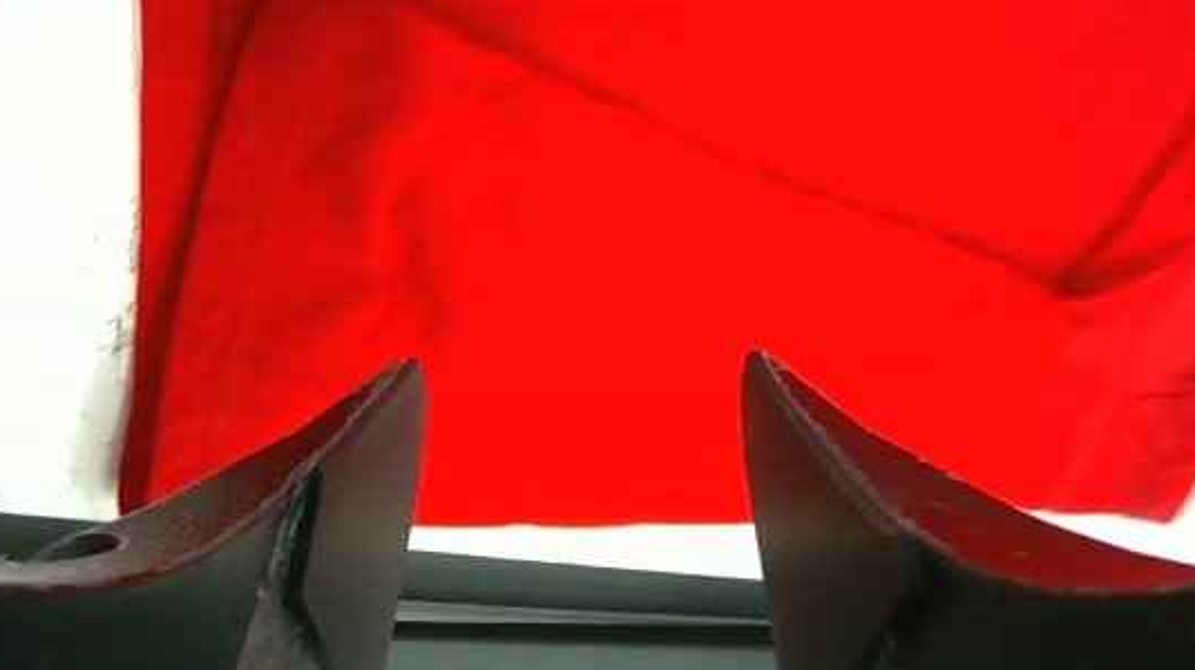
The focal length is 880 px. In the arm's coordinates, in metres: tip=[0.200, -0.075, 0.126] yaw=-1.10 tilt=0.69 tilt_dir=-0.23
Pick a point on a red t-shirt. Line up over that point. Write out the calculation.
Red t-shirt: pixel (593, 63)
Where the gripper would land: (392, 205)
Offset right in the image ≈ 0.062 m
Offset up in the image ≈ 0.035 m
Image right, in the arm's axes = (cos(yaw), sin(yaw)) = (cos(-1.10), sin(-1.10)) = (0.454, -0.891)
Image up, in the arm's axes = (-sin(yaw), cos(yaw)) = (0.891, 0.454)
Move = offset right * image right + offset up * image up = 0.062 * (0.454, -0.891) + 0.035 * (0.891, 0.454) = (0.059, -0.039) m
Target = tip + move = (0.200, -0.075) + (0.059, -0.039) = (0.259, -0.114) m
Distance to move = sqrt(0.059^2 + (-0.039)^2) = 0.071 m
Lined up before the move (within 0.02 m)? 0.071 >= 0.02, so no
